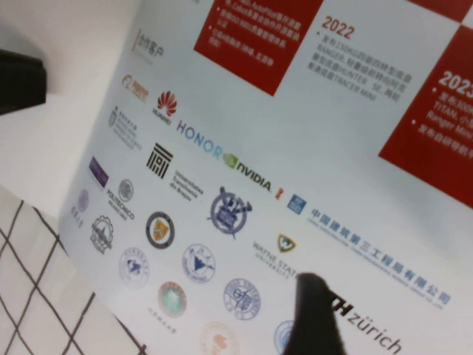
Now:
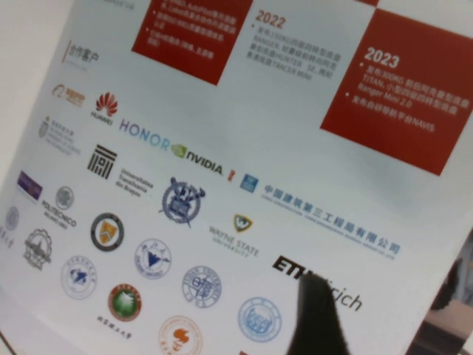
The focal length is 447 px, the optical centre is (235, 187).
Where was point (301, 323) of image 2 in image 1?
on the gripper
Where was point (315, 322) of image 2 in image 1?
on the gripper
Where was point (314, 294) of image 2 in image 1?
on the gripper
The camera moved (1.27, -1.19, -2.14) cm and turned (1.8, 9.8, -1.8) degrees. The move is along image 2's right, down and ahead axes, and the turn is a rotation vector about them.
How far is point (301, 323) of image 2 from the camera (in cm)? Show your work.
Match in image 1: it moves with the camera, so can't triangulate
Depth ≈ 9.1 cm
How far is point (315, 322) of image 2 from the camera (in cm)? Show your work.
Match in image 1: it moves with the camera, so can't triangulate
Depth ≈ 9.1 cm
